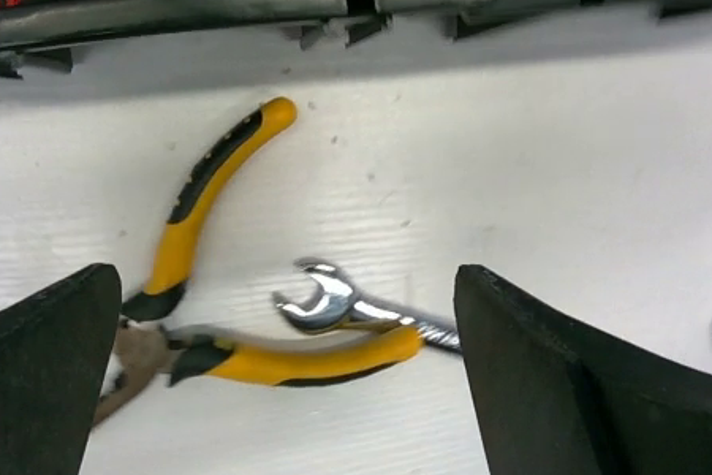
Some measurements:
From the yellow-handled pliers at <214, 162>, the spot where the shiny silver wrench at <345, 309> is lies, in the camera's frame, 1.9 inches right, 2.2 inches down and 0.9 inches forward.
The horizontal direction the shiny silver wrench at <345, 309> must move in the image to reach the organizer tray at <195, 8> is left.
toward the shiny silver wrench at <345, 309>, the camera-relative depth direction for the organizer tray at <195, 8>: farther
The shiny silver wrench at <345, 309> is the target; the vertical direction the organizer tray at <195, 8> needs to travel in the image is down.
